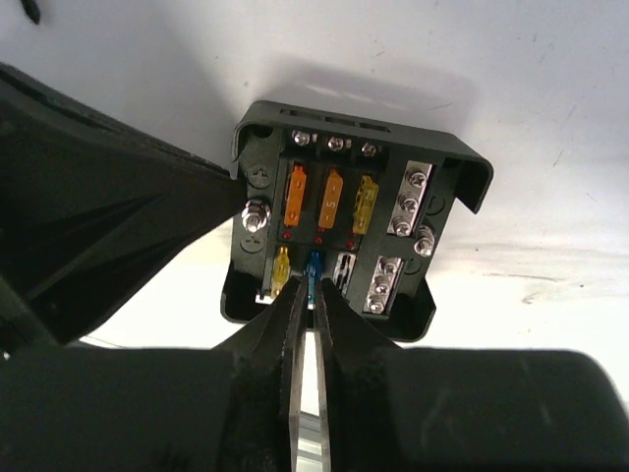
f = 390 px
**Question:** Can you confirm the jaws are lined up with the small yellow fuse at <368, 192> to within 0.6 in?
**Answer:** no

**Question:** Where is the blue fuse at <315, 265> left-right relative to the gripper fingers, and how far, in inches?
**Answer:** 0.2 in to the right

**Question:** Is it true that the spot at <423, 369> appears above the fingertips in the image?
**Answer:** no

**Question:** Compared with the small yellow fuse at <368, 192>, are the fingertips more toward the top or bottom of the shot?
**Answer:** bottom

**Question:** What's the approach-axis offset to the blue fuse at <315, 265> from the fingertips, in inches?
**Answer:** around 0.5 in

